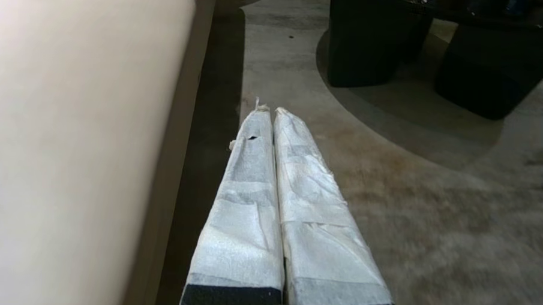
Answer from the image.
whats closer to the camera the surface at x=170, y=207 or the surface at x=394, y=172 The surface at x=170, y=207.
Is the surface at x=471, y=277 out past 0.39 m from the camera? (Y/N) Y.
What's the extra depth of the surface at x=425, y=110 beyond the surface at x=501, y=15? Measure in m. Approx. 0.459 m.
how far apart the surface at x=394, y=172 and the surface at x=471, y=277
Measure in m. Approx. 0.304 m.
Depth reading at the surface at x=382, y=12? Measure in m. Approx. 1.125 m.
